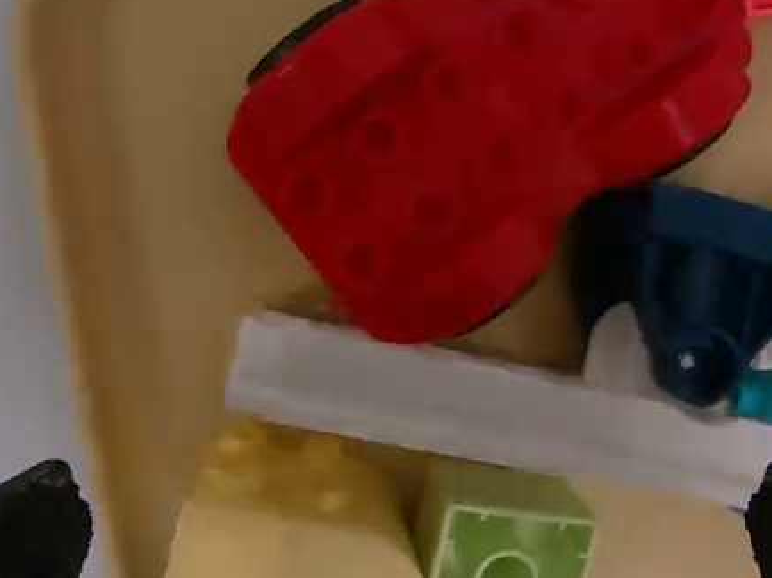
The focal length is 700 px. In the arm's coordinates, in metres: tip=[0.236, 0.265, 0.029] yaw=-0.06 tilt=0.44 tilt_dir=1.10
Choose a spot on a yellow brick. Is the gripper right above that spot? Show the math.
Yellow brick: pixel (298, 539)
Spot straight below the gripper: (378, 426)
Error right in the image ≈ -0.015 m
Error up in the image ≈ -0.016 m
Image right, in the arm's axes = (cos(yaw), sin(yaw)) = (cos(-0.06), sin(-0.06)) = (0.998, -0.060)
Image up, in the arm's axes = (-sin(yaw), cos(yaw)) = (0.060, 0.998)
Move = error right × image right + error up × image up = -0.015 × (0.998, -0.060) + (-0.016) × (0.060, 0.998) = (-0.016, -0.015) m
Goal = tip + move = (0.236, 0.265) + (-0.016, -0.015) = (0.220, 0.250) m
Distance to move = √((-0.016)² + (-0.015)²) = 0.022 m
Lined up (within 0.02 m)? 0.022 ≥ 0.02, so no
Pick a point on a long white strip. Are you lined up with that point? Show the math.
Long white strip: pixel (492, 412)
Spot straight below the gripper: (378, 426)
Error right in the image ≈ 0.022 m
Error up in the image ≈ 0.002 m
Image right, in the arm's axes = (cos(yaw), sin(yaw)) = (cos(-0.06), sin(-0.06)) = (0.998, -0.060)
Image up, in the arm's axes = (-sin(yaw), cos(yaw)) = (0.060, 0.998)
Move = error right × image right + error up × image up = 0.022 × (0.998, -0.060) + 0.002 × (0.060, 0.998) = (0.022, 0.001) m
Goal = tip + move = (0.236, 0.265) + (0.022, 0.001) = (0.258, 0.266) m
Distance to move = √(0.022² + 0.001²) = 0.022 m
Lined up (within 0.02 m)? 0.022 ≥ 0.02, so no
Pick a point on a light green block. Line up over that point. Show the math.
Light green block: pixel (507, 562)
Spot straight below the gripper: (378, 426)
Error right in the image ≈ 0.026 m
Error up in the image ≈ -0.030 m
Image right, in the arm's axes = (cos(yaw), sin(yaw)) = (cos(-0.06), sin(-0.06)) = (0.998, -0.060)
Image up, in the arm's axes = (-sin(yaw), cos(yaw)) = (0.060, 0.998)
Move = error right × image right + error up × image up = 0.026 × (0.998, -0.060) + (-0.030) × (0.060, 0.998) = (0.024, -0.032) m
Goal = tip + move = (0.236, 0.265) + (0.024, -0.032) = (0.260, 0.233) m
Distance to move = √(0.024² + (-0.032)²) = 0.040 m
Lined up to begin with (within 0.02 m)? 0.040 ≥ 0.02, so no
